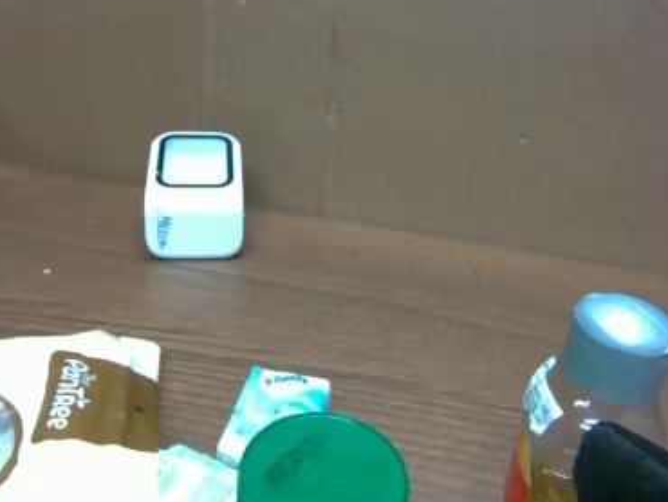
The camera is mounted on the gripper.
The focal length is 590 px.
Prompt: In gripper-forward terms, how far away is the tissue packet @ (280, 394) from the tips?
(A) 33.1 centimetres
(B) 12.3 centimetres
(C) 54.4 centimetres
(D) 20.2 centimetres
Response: (D)

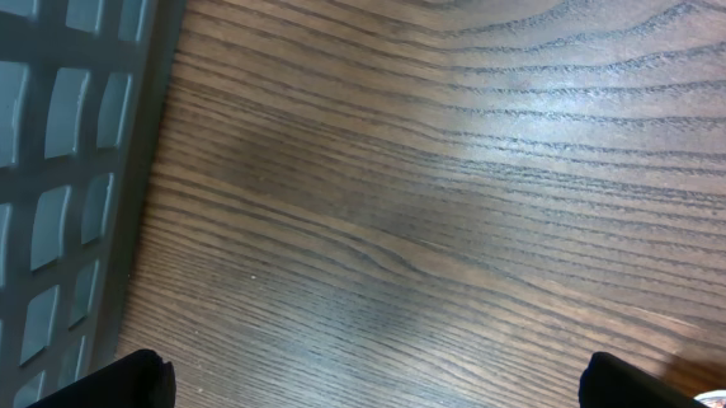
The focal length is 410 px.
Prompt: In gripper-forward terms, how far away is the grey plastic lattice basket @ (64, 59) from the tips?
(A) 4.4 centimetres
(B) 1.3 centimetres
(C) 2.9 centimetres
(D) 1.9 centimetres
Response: (A)

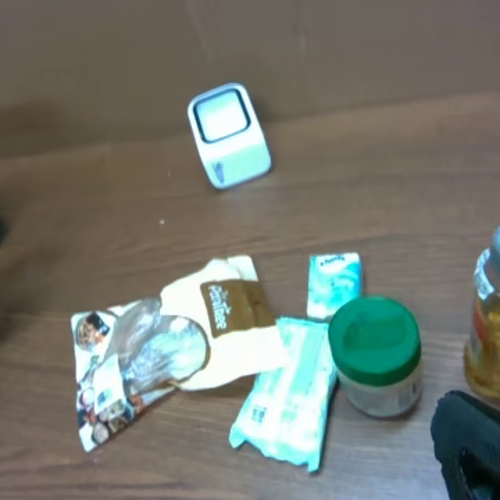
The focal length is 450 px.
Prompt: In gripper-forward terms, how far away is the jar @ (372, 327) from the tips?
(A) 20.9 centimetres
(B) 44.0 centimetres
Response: (A)

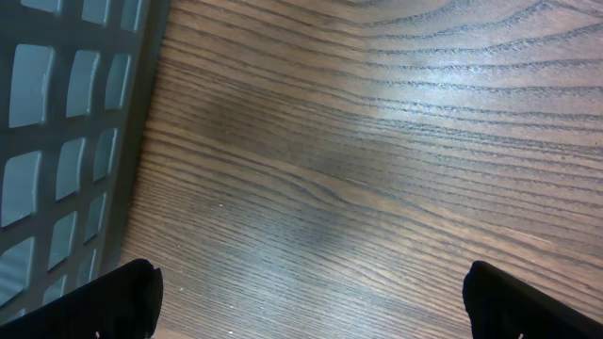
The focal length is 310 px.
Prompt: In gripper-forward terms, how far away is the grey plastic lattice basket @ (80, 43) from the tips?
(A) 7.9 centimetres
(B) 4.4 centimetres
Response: (B)

